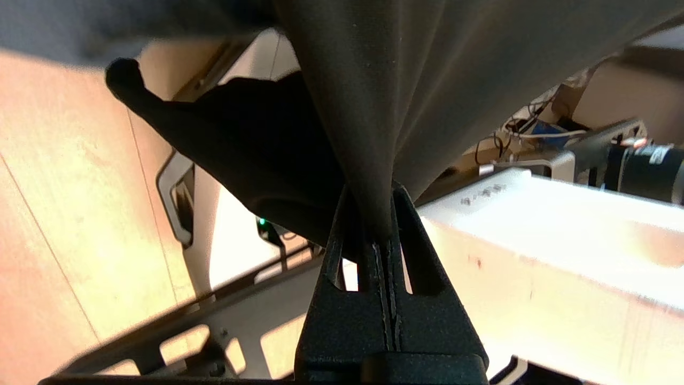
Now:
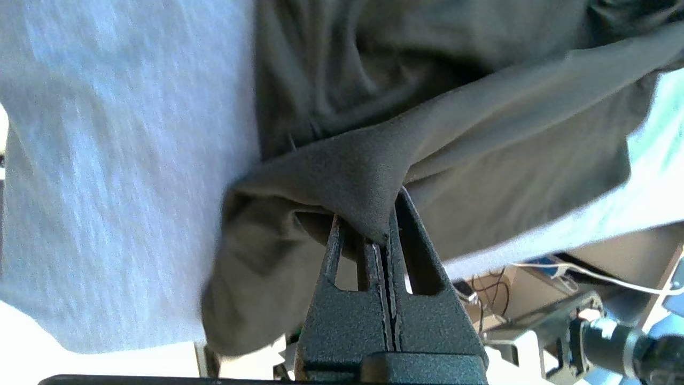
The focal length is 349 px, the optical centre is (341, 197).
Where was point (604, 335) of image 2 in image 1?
[652, 160]
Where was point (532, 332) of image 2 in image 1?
[571, 154]
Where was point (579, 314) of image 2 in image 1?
[621, 141]
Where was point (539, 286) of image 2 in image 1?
hidden
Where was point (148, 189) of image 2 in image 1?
out of view
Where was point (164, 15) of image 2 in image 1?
out of view
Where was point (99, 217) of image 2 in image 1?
out of view
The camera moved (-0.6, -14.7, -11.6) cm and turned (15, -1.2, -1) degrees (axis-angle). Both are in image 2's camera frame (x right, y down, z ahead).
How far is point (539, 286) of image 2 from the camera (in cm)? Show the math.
In image 1: hidden, so can't triangulate
Depth by eye: about 138.1 cm
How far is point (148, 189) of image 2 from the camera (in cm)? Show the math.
In image 1: out of view, so can't triangulate
Depth by eye: about 16.8 cm
